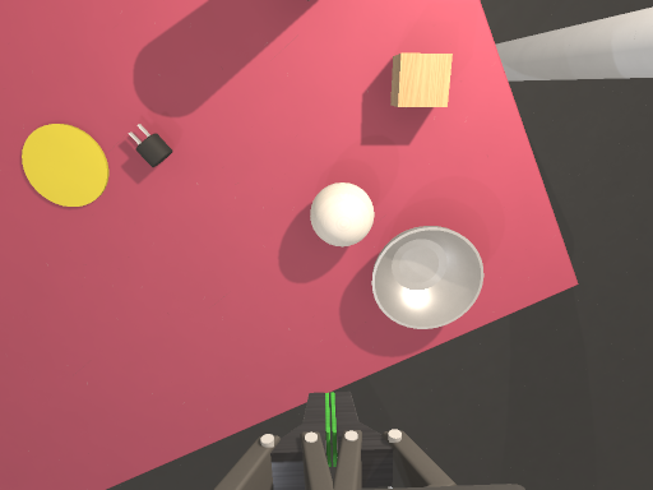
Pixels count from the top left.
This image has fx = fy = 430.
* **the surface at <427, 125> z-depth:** 45.5 centimetres.
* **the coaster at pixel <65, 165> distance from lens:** 46.1 centimetres.
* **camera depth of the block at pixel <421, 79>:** 39.6 centimetres.
